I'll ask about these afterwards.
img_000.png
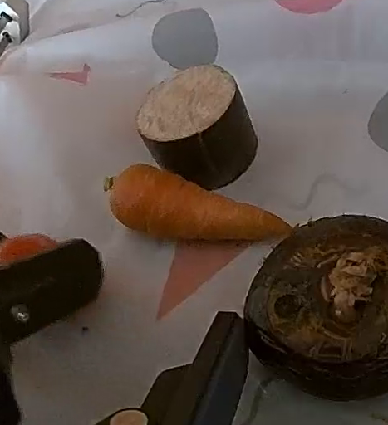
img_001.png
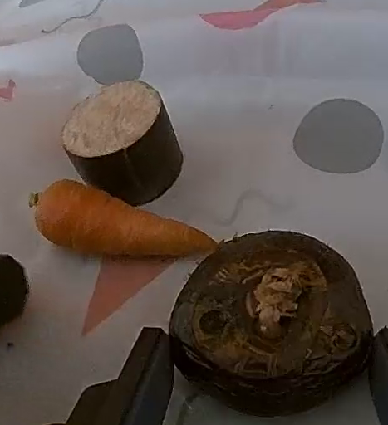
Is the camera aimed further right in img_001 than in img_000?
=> Yes
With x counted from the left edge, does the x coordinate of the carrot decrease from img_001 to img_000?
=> No
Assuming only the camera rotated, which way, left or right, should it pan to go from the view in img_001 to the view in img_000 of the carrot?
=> Left
